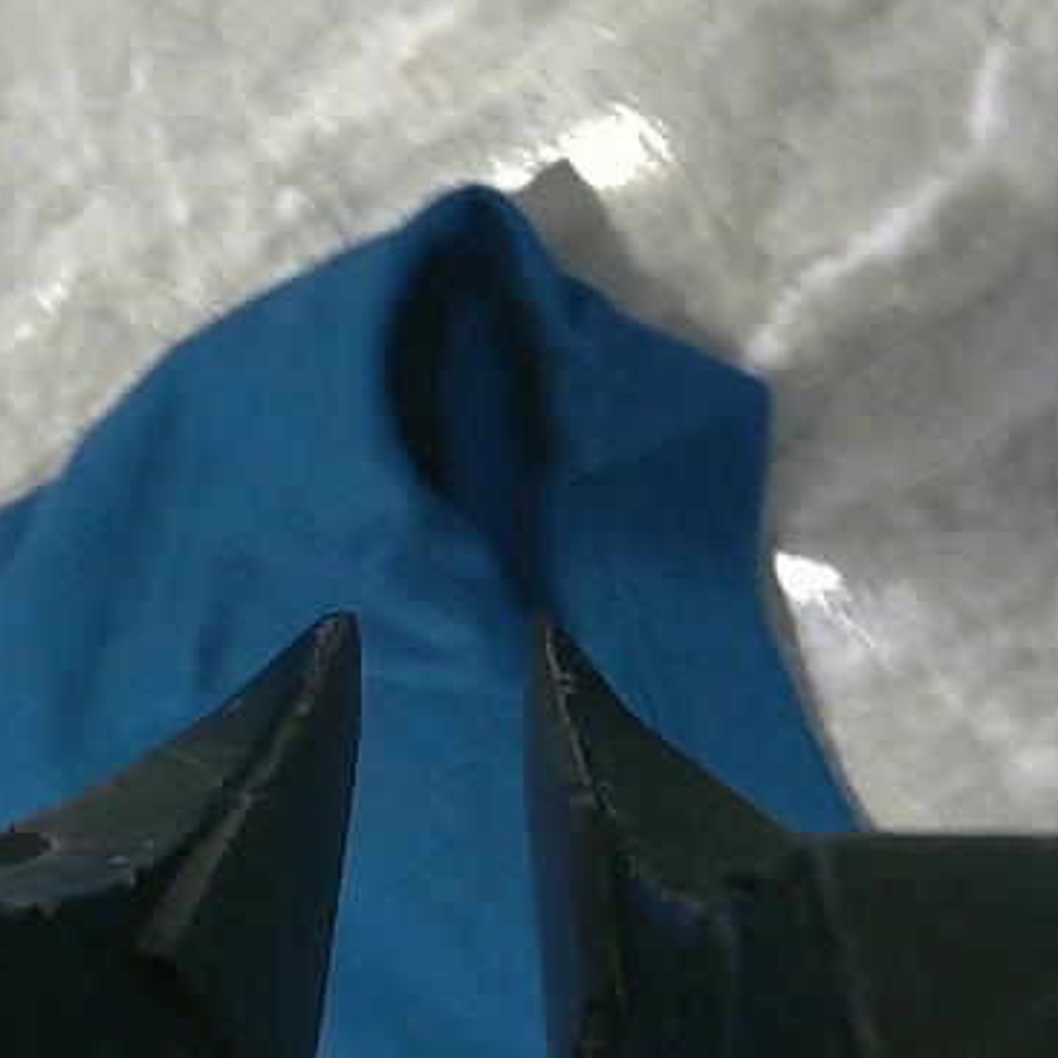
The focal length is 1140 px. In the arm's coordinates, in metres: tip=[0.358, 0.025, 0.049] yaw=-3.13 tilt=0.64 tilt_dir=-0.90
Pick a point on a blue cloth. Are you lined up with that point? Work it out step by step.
Blue cloth: at (426, 437)
Spot straight below the gripper: (517, 566)
Offset right in the picture ≈ -0.013 m
Offset up in the picture ≈ 0.020 m
Picture right, in the arm's axes = (cos(yaw), sin(yaw)) = (cos(-3.13), sin(-3.13)) = (-1.000, -0.012)
Picture up, in the arm's axes = (-sin(yaw), cos(yaw)) = (0.012, -1.000)
Move = offset right × picture right + offset up × picture up = -0.013 × (-1.000, -0.012) + 0.020 × (0.012, -1.000) = (0.013, -0.020) m
Goal = tip + move = (0.358, 0.025) + (0.013, -0.020) = (0.371, 0.005) m
Distance to move = √(0.013² + (-0.020)²) = 0.024 m
Lined up (within 0.02 m)? 0.024 ≥ 0.02, so no
